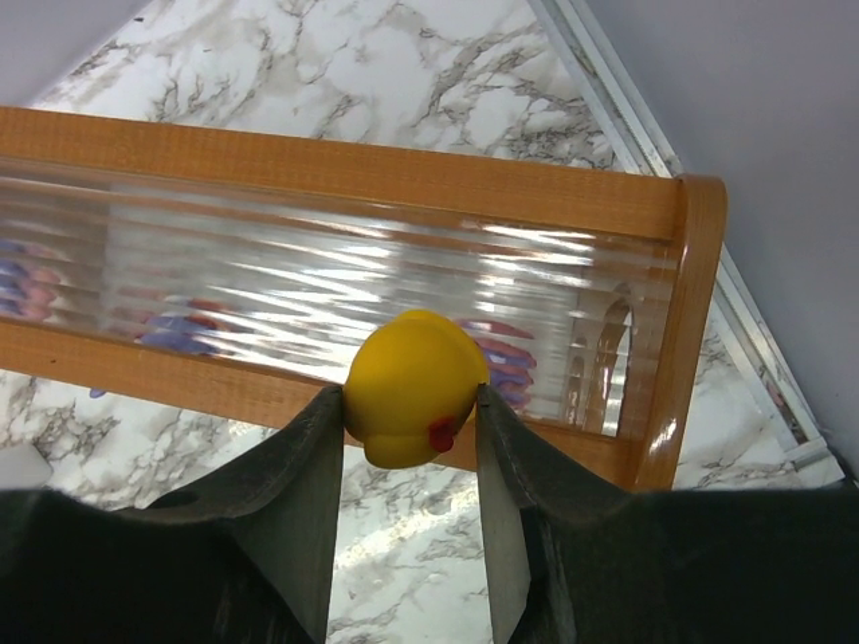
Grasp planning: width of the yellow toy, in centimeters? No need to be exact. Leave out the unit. 3
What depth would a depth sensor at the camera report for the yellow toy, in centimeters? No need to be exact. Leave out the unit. 13
